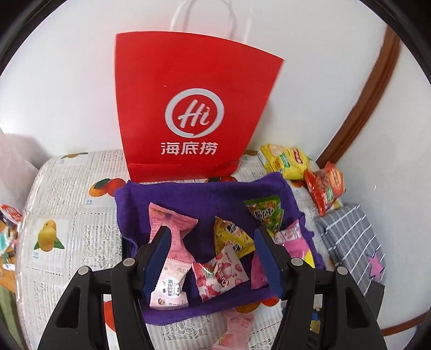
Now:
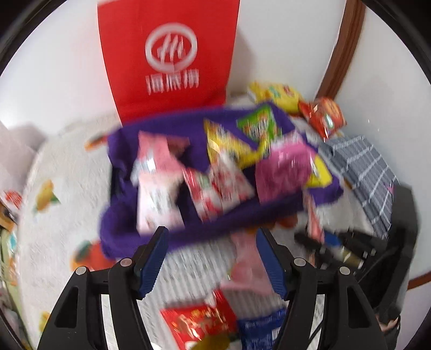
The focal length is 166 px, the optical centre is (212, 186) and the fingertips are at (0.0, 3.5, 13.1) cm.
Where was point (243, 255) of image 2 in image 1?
[231, 329]
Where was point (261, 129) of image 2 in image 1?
[266, 214]
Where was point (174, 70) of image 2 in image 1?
[193, 137]
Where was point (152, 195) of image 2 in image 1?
[164, 282]
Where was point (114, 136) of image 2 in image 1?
[123, 196]
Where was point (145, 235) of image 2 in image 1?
[155, 310]
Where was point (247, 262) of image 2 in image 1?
[234, 334]
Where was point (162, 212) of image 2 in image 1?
[172, 295]
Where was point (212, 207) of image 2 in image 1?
[212, 291]
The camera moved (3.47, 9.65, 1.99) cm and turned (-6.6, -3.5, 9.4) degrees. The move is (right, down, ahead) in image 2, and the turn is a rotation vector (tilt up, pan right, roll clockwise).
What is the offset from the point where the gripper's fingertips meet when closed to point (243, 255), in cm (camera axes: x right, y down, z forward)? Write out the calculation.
Match in image 1: (231, 329)
Lens distortion: too large to triangulate
Estimated depth ≈ 16.0 cm
Right of the camera ≈ 3.1 cm
Down from the camera ≈ 7.2 cm
From the fingertips = (right, down, depth) - fingertips = (3.1, 7.2, 16.0) - (0.0, 3.5, 13.1) = (3.1, 3.7, 2.9) cm
Between the fingers? no
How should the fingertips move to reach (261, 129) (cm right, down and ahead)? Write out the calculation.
Match in image 1: (266, 214)
Lens distortion: too large to triangulate
Estimated depth ≈ 26.0 cm
Right of the camera ≈ 8.3 cm
Down from the camera ≈ -9.8 cm
From the fingertips = (right, down, depth) - fingertips = (8.3, -9.8, 26.0) - (0.0, 3.5, 13.1) = (8.3, -13.3, 12.9) cm
Between the fingers? no
